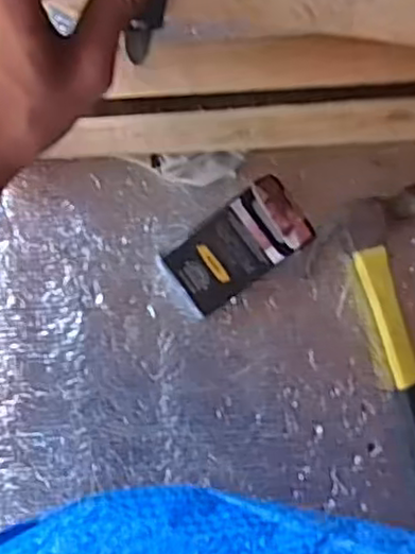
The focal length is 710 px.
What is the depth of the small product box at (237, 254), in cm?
50.9
